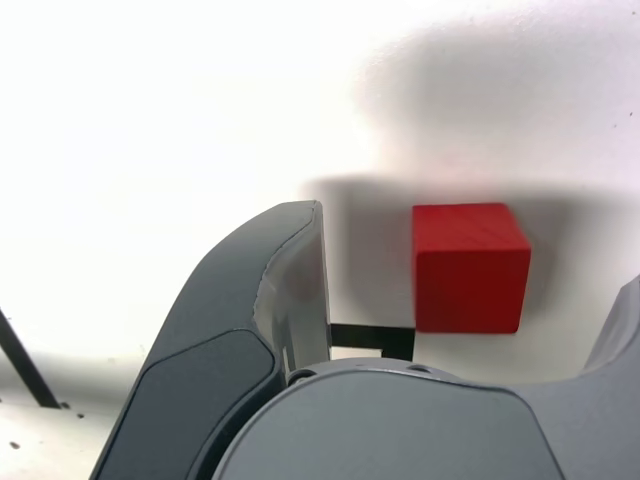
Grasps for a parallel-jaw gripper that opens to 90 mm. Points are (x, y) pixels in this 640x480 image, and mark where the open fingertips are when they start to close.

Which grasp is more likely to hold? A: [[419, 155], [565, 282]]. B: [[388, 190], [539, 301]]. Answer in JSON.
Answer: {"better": "B", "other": "slips"}

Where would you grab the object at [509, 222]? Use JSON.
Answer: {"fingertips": [[386, 257], [535, 256]]}

